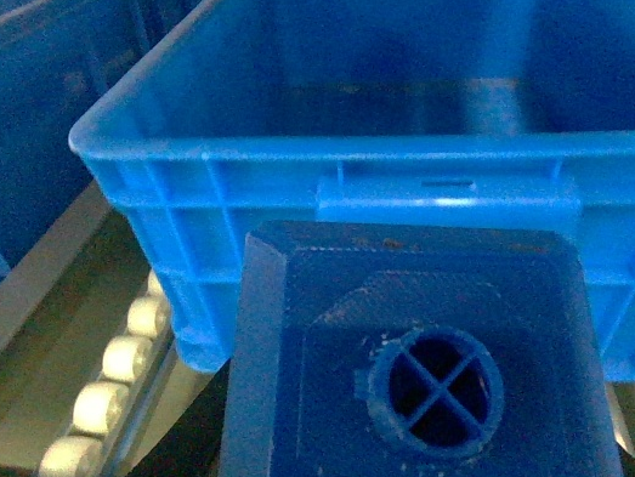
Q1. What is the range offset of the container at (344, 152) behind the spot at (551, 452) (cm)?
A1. 12.3

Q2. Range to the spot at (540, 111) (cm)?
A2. 49.9

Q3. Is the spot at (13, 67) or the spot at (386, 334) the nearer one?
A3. spot at (386, 334)

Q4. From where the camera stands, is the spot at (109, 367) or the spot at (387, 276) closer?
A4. spot at (387, 276)

